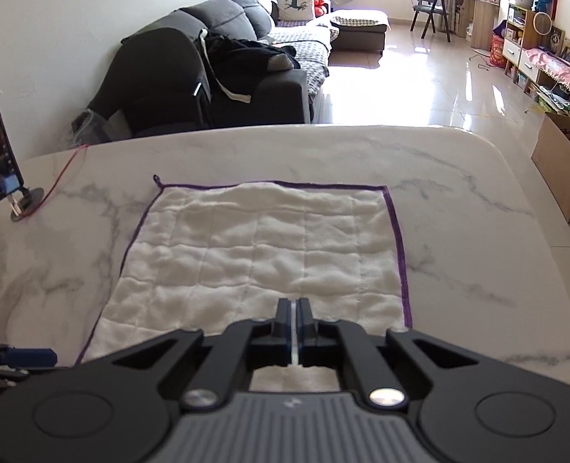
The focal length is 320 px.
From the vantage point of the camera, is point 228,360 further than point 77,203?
No

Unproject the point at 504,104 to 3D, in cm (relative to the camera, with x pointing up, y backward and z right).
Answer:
(101.6, -194.0, 173.2)

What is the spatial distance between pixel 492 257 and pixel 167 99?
1.13 meters

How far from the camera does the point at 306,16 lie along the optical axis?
248.2 centimetres

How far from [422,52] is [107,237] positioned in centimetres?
350.5

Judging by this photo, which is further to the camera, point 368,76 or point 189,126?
point 368,76

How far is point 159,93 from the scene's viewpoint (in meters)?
1.02

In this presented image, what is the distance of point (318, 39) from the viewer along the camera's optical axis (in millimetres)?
2039

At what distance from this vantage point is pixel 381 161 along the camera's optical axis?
0.37 m

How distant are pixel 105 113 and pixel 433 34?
160.97 inches

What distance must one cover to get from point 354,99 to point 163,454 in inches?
90.22

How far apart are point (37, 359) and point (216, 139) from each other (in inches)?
14.68

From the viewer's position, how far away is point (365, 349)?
0.254ft

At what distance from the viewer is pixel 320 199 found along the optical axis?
0.34 m

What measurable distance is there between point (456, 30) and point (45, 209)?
4.77 metres

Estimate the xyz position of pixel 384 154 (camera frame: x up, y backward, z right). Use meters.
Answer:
(0.098, -0.381, 0.125)

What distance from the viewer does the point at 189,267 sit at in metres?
0.29

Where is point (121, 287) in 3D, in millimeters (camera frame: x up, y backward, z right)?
(-55, -283, -162)

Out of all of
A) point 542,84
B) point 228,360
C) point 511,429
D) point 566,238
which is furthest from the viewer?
point 542,84

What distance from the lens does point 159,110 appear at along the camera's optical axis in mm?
1099

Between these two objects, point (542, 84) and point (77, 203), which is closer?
point (77, 203)

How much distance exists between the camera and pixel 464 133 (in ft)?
1.31

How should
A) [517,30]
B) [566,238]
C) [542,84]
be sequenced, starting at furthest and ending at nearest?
1. [517,30]
2. [542,84]
3. [566,238]
